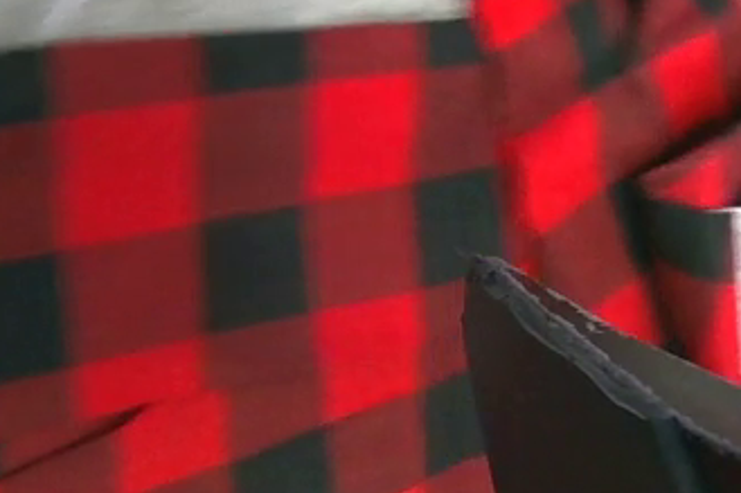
fingertip advance needed to reach the plaid shirt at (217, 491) = 23mm
